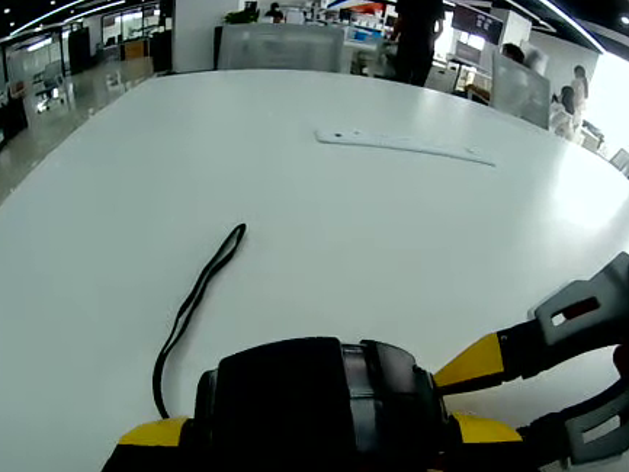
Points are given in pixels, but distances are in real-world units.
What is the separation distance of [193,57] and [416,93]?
478.4 cm

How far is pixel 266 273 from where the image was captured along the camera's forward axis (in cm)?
21.0

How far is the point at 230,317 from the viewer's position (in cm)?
18.0

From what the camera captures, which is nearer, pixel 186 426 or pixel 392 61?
pixel 186 426

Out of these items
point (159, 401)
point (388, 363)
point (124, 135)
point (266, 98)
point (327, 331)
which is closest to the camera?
point (388, 363)

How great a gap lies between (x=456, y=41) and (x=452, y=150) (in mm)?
4051

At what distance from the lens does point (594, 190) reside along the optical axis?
20.75 inches

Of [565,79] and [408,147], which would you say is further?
[565,79]

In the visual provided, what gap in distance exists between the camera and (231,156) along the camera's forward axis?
342 millimetres

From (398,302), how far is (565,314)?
0.369 ft

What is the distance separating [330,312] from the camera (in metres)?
0.19

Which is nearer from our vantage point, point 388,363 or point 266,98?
point 388,363

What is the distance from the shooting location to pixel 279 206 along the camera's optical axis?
0.891ft

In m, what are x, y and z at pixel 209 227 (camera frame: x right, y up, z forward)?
(-0.085, 0.008, 0.241)

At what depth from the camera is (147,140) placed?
14.65 inches

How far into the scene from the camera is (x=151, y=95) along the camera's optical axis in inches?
22.33

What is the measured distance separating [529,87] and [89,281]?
1.73 metres

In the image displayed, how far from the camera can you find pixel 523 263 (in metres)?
0.25

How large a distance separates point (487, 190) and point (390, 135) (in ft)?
0.56

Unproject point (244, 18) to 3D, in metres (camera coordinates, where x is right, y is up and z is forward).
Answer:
(-0.898, 2.704, 3.041)

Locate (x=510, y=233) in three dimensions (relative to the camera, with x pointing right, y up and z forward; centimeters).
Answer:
(21.4, 0.8, 29.0)

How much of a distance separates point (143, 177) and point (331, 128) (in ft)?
0.90

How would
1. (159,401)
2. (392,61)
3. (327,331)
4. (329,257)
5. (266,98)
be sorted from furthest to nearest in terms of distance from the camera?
(392,61) → (266,98) → (329,257) → (327,331) → (159,401)
